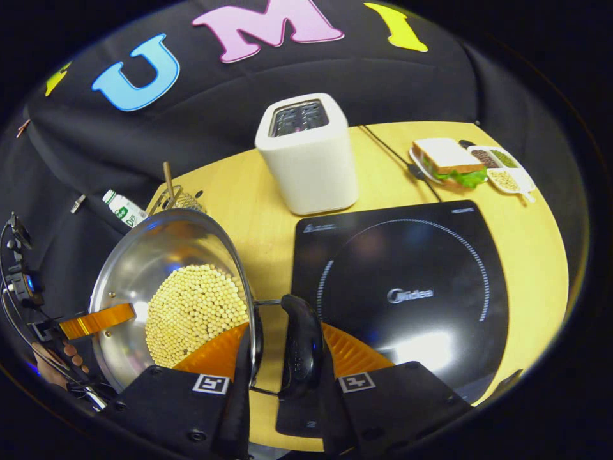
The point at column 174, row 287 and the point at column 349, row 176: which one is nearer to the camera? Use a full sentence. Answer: Comparing the point at column 174, row 287 and the point at column 349, row 176, the smaller distance from the camera belongs to the point at column 174, row 287.
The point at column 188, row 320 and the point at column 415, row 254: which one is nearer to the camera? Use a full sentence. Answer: Comparing the point at column 188, row 320 and the point at column 415, row 254, the smaller distance from the camera belongs to the point at column 188, row 320.
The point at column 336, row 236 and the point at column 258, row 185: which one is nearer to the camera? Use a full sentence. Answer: Comparing the point at column 336, row 236 and the point at column 258, row 185, the smaller distance from the camera belongs to the point at column 336, row 236.
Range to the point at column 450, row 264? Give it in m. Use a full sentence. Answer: Looking through the camera, the point at column 450, row 264 is about 0.20 metres away.
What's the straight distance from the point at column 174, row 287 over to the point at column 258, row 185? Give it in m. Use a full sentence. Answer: As the crow flies, the point at column 174, row 287 to the point at column 258, row 185 is 0.32 metres.
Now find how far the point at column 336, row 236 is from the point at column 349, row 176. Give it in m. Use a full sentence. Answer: The direct distance between the point at column 349, row 176 and the point at column 336, row 236 works out to 0.10 metres.
